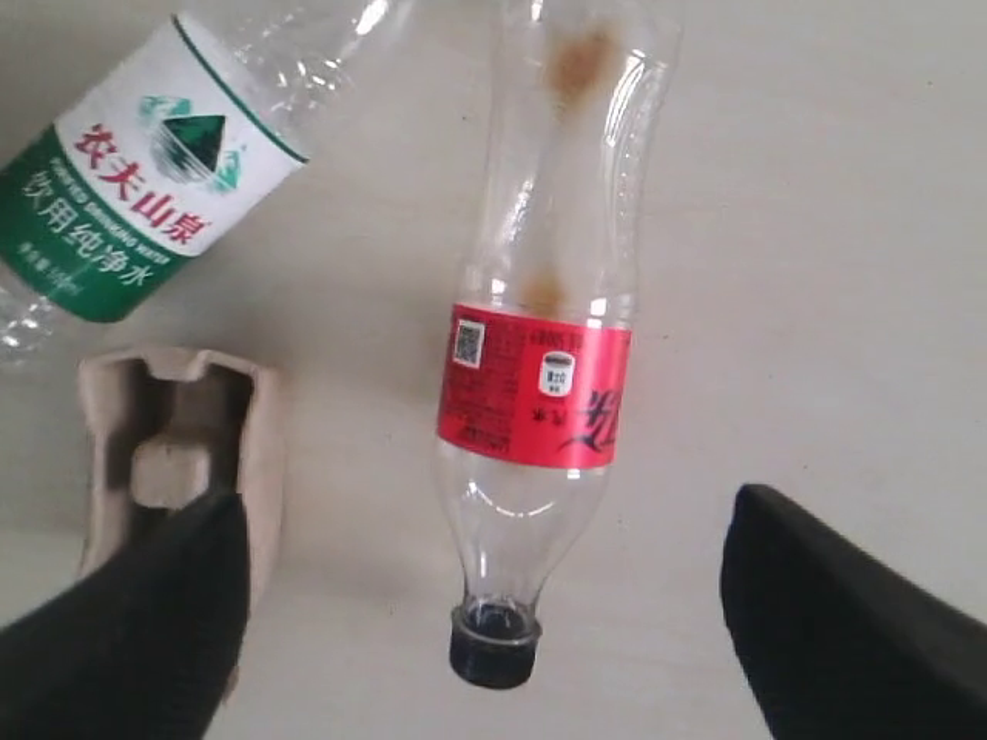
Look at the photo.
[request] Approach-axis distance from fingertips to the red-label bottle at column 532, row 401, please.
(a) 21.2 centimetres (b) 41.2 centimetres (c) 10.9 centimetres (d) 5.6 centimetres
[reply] (c) 10.9 centimetres
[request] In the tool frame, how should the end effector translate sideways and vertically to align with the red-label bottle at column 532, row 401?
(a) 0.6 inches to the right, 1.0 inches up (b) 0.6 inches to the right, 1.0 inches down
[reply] (b) 0.6 inches to the right, 1.0 inches down
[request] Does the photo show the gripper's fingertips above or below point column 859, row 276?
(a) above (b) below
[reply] (b) below
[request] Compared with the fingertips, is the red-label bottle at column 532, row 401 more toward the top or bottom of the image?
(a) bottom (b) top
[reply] (b) top
